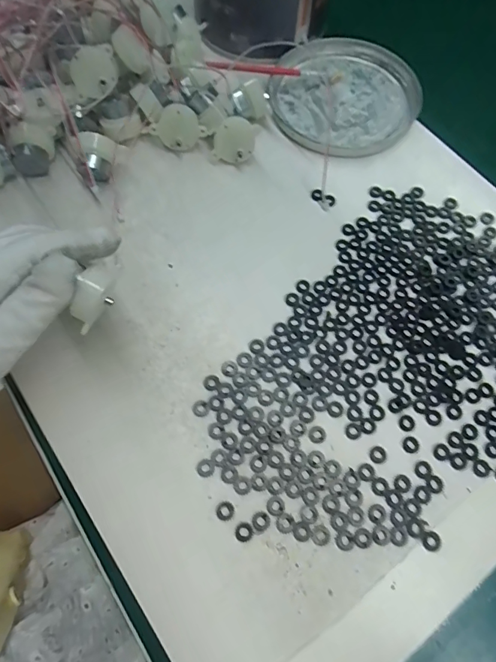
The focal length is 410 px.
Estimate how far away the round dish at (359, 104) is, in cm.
37.5
